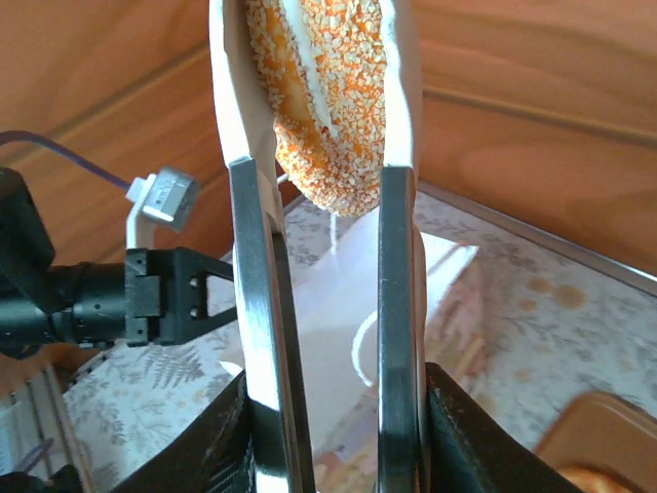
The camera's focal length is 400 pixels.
the bag @ (447, 267) camera range (cm) = 30.9
camera depth of the seeded roll @ (329, 134) (cm) = 12.1
measured depth of the spot at pixel (468, 136) (cm) = 64.4
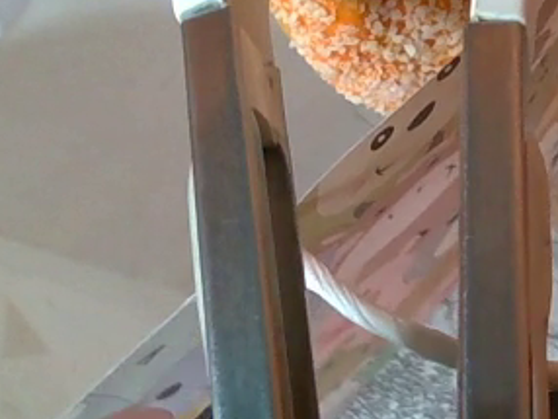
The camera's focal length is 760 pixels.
the spot at pixel (480, 211) camera range (cm) = 7.7
camera depth of the spot at pixel (297, 388) (cm) = 8.4
measured depth of the spot at pixel (233, 271) (cm) = 8.0
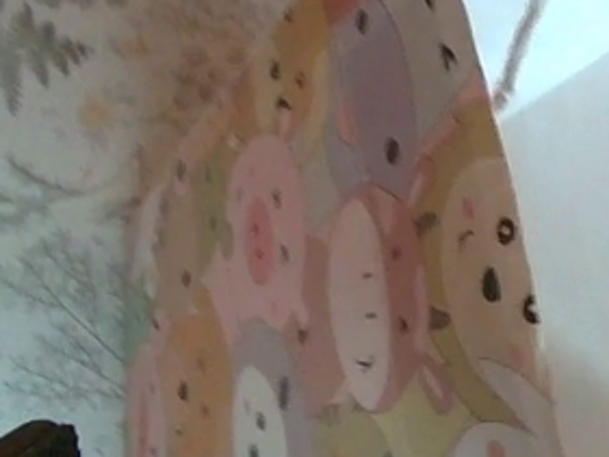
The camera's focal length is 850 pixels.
the spot at pixel (304, 429) camera range (cm) = 23.6
camera depth of the spot at pixel (87, 68) (cm) = 43.3
measured depth of the spot at pixel (5, 120) (cm) = 40.8
